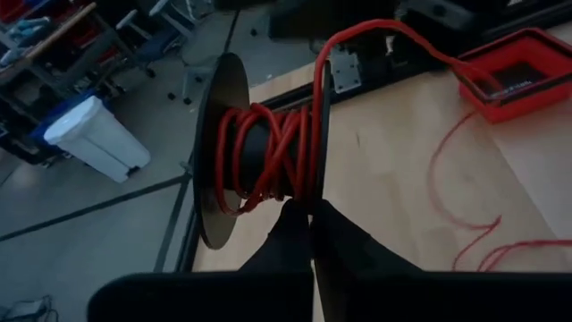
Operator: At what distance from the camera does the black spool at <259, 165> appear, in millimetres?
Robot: Looks like 115 millimetres.
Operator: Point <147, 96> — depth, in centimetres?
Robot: About 339.7 centimetres.
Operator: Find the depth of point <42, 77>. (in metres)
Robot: Its depth is about 2.636 metres.
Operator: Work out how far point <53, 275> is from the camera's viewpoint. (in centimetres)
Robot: Around 202.1 centimetres.
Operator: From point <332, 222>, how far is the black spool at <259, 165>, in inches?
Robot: 1.7 inches or so.
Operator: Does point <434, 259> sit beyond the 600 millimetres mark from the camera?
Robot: No
